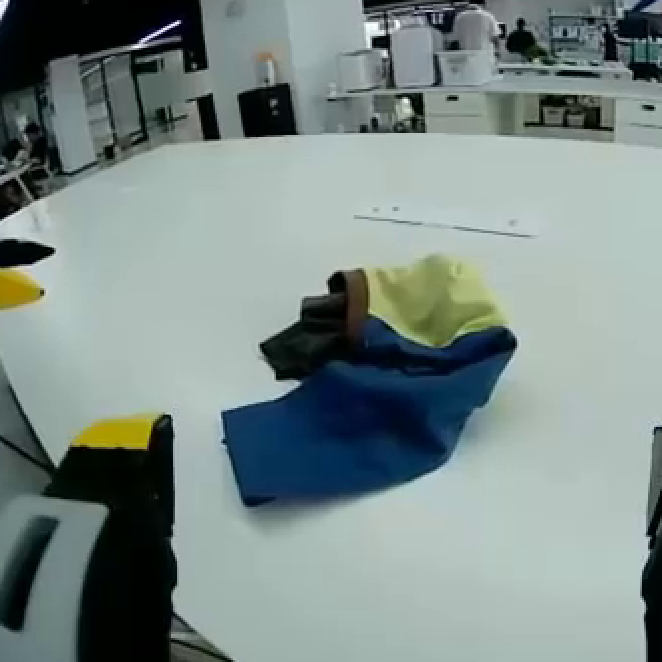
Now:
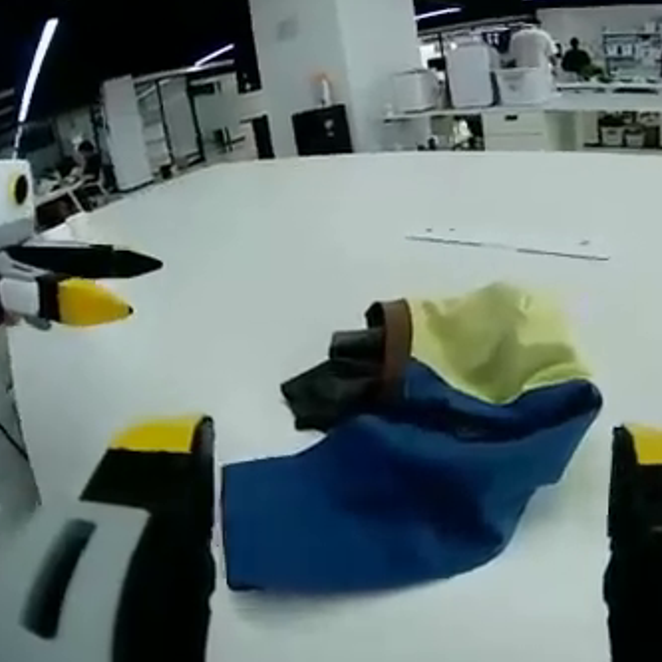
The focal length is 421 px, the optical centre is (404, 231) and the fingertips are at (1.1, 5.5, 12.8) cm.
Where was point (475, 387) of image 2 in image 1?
[419, 335]
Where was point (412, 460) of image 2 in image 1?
[373, 392]
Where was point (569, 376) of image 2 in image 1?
[490, 324]
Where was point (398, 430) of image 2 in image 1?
[361, 370]
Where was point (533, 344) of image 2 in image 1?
[463, 302]
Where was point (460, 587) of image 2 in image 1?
[418, 488]
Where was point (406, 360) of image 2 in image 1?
[364, 317]
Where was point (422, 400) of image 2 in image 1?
[379, 347]
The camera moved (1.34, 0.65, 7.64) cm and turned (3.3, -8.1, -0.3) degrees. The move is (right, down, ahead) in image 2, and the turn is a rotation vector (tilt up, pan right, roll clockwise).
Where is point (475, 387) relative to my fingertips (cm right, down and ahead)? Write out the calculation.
Same point in image 1: (419, 335)
Lens distortion: too large to triangulate
Estimated depth ≈ 25.6 cm
Right of the camera ≈ 4.6 cm
Down from the camera ≈ 10.1 cm
From the fingertips = (right, down, depth) − fingertips = (4.6, 10.1, 25.6) − (1.1, 5.5, 12.8) = (3.5, 4.6, 12.8) cm
Between the fingers? no
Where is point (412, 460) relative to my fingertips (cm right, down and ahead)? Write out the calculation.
Same point in image 1: (373, 392)
Lens distortion: too large to triangulate
Estimated depth ≈ 21.3 cm
Right of the camera ≈ 0.4 cm
Down from the camera ≈ 13.0 cm
From the fingertips = (right, down, depth) − fingertips = (0.4, 13.0, 21.3) − (1.1, 5.5, 12.8) = (-0.7, 7.5, 8.5) cm
Between the fingers? no
